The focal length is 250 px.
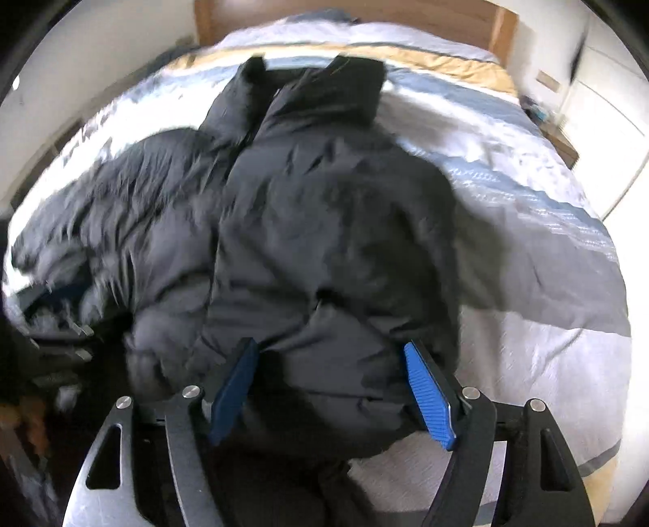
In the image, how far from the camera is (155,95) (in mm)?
568

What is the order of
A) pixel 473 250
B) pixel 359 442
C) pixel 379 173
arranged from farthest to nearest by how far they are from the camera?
pixel 473 250 > pixel 379 173 > pixel 359 442

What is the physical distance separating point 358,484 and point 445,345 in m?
0.12

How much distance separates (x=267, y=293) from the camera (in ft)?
0.42

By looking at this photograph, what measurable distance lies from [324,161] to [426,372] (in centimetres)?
18.6

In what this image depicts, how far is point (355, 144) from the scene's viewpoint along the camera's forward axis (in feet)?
0.69

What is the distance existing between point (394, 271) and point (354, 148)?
0.14m

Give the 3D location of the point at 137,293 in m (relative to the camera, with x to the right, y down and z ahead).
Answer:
(-0.164, 0.014, 0.167)

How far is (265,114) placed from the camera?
298 millimetres

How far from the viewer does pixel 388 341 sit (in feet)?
0.37

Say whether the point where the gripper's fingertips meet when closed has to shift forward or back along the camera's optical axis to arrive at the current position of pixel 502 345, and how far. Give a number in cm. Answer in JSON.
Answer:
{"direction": "forward", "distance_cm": 5.5}

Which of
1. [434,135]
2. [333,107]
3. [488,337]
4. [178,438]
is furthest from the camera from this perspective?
[434,135]

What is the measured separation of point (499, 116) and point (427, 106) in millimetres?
285

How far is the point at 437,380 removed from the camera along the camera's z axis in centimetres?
7.8

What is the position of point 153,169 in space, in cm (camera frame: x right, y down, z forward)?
(-23.7, -14.4, 25.2)

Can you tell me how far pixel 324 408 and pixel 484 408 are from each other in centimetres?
7.0

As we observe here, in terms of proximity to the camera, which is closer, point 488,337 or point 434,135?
point 488,337

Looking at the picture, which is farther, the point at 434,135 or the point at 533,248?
the point at 434,135

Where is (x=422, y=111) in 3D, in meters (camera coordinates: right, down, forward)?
(0.190, -0.339, 0.406)

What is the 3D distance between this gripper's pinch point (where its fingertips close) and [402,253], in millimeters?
63

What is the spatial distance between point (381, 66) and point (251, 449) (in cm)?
48.6

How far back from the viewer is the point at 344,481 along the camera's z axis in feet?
0.43

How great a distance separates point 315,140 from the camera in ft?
0.75

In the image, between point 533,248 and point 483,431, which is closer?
point 483,431

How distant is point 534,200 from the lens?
0.29 metres

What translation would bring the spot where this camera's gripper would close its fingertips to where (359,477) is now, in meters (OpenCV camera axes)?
(0.020, 0.108, 0.008)

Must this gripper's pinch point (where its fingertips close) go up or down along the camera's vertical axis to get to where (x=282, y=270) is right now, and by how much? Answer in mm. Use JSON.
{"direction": "up", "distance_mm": 40}
